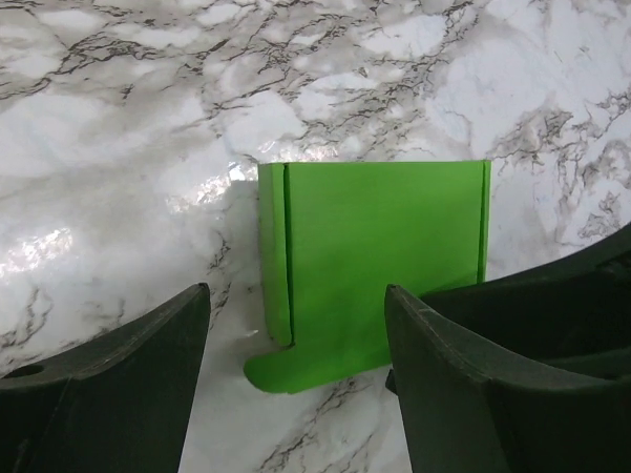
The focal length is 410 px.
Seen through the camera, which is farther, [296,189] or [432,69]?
[432,69]

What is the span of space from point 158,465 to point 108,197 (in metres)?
0.117

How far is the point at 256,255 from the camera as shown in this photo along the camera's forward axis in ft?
0.671

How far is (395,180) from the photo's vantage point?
7.92 inches

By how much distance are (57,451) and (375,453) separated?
199mm

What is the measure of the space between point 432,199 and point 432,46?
0.123 metres

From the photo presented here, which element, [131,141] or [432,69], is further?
[432,69]

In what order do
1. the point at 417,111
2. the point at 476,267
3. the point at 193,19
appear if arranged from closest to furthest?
the point at 193,19 < the point at 476,267 < the point at 417,111

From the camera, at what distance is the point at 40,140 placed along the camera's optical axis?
166 mm

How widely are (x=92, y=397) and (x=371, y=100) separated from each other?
0.218 meters

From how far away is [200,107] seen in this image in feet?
0.649

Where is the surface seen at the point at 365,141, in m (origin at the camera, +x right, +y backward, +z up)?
(0.029, -0.241, 0.055)

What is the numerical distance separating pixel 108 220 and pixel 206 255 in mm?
45

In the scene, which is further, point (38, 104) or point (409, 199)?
point (409, 199)

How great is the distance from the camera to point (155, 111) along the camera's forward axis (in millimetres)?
188

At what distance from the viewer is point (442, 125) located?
270 mm

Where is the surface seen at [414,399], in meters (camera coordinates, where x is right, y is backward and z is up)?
(0.027, -0.111, -0.044)

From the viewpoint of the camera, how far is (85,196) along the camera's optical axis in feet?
0.565

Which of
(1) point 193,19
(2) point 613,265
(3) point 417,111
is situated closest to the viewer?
(2) point 613,265

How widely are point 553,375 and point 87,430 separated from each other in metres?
0.081

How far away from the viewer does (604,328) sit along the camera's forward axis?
0.581 feet

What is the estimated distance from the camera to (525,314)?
0.189m

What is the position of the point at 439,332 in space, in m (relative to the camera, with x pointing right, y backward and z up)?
(0.029, -0.097, -0.023)
